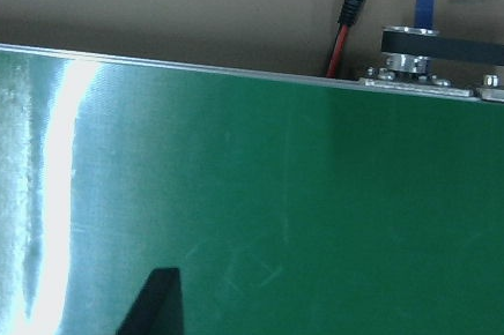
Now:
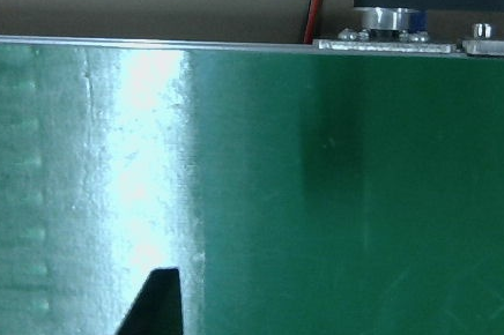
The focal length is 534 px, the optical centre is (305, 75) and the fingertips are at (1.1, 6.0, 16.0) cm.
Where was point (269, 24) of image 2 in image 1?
[300, 56]
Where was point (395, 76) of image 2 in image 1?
[424, 112]
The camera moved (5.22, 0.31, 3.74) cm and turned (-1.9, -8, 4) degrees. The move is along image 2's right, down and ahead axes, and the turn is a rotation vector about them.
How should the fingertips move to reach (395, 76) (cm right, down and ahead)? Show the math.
Same point in image 1: (424, 112)
Lens distortion: small
Corrected for the turn = (424, 112) rotated by (1.9, 8, -4) degrees = (507, 84)
Disparity in x = 507 - 395 = 112 px
Pixels from centre = 507 - 305 = 202 px
Depth = (focal length · move right - pixels from centre · move ahead) / disparity = (534 · 5.22 - 202 · 3.74) / 112 = (2787.48 - 755.48) / 112 = 2032 / 112 = 18.1 cm
Right of the camera = (x - centre x) · depth / focal length = (395 - 305) · 18.1 / 534 = 3.1 cm
Down from the camera = (y - centre y) · depth / focal length = (76 - 75) · 18.1 / 534 = 0.0 cm
Offset = (right, down, depth) - fingertips = (3.1, 0.0, 18.1) - (1.1, 6.0, 16.0) = (2.0, -6.0, 2.1) cm
Would closing now pinch that exact spot? no
